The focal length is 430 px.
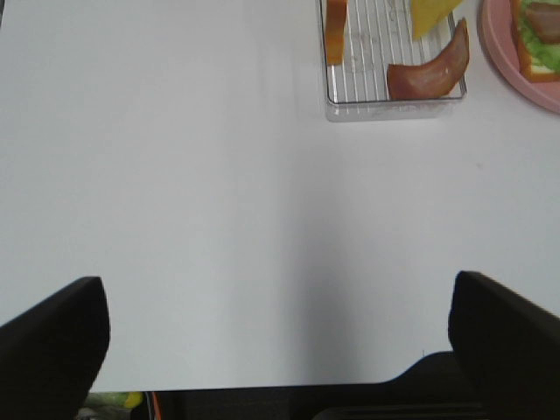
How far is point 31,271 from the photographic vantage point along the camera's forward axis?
0.405 meters

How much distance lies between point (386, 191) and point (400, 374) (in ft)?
0.557

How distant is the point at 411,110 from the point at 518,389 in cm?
38.6

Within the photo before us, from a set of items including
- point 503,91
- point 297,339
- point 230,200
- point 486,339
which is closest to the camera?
point 486,339

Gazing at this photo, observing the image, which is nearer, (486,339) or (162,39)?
(486,339)

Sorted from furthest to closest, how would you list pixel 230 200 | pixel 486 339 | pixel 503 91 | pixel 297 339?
pixel 503 91 → pixel 230 200 → pixel 297 339 → pixel 486 339

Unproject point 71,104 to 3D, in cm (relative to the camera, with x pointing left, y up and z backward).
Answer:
(21.3, 8.9, -44.9)

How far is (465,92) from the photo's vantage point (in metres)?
0.406

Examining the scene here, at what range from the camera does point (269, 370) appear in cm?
38.8

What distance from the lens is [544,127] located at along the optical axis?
1.488 feet

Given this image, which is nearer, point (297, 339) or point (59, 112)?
point (297, 339)

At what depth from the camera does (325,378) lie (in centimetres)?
38.8

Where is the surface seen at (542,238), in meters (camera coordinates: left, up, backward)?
(-0.256, -0.046, -0.423)

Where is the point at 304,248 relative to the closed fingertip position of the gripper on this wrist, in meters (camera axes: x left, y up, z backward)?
(-0.025, -0.024, -0.295)

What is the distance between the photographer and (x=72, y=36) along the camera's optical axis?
470 millimetres

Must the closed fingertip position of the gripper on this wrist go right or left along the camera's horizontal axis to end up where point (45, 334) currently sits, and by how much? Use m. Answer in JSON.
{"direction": "left", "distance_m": 0.048}

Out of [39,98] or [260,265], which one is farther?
[39,98]

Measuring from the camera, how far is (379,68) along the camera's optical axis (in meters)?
0.467

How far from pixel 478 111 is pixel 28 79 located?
0.472 meters

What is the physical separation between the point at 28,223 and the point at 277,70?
29.1 cm

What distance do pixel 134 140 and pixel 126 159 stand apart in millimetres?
22

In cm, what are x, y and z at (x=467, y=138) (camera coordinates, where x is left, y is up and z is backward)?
(-19.5, 5.4, -44.9)

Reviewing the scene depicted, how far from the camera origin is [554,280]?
41.3 cm

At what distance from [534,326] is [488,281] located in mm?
22

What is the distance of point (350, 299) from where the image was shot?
0.405 metres

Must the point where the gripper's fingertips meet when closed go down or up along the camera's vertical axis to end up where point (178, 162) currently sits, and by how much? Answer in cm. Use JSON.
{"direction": "up", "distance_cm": 6.0}

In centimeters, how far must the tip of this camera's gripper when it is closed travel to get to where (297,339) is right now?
29.4
